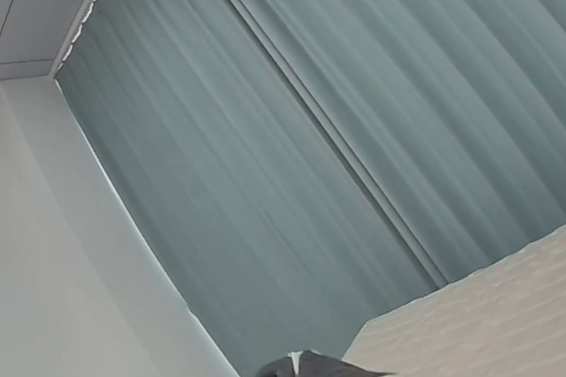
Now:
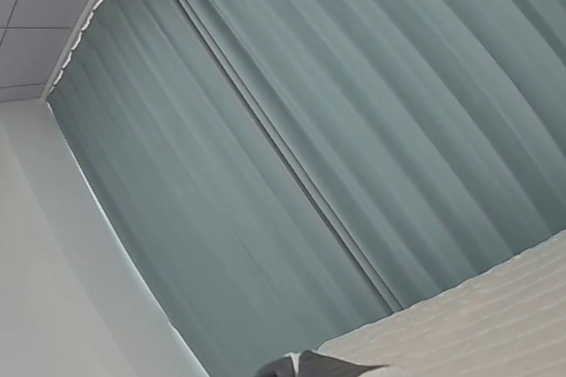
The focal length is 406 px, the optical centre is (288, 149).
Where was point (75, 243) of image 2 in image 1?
[87, 226]
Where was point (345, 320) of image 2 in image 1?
[383, 296]
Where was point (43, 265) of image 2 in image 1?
[53, 250]
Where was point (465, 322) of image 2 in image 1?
[543, 283]
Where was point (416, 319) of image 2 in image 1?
[478, 287]
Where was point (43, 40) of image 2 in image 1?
[53, 11]
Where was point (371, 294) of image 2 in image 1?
[413, 267]
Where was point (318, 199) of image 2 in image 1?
[357, 167]
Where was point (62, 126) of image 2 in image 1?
[71, 104]
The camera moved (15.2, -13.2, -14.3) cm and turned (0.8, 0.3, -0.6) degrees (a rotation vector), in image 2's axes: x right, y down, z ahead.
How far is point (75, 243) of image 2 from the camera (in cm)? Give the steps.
Same point in image 1: (87, 226)
Lens distortion: too large to triangulate
Depth ~ 258.6 cm
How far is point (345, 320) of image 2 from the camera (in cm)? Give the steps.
Same point in image 1: (383, 296)
Lens distortion: too large to triangulate
Depth ~ 202.4 cm
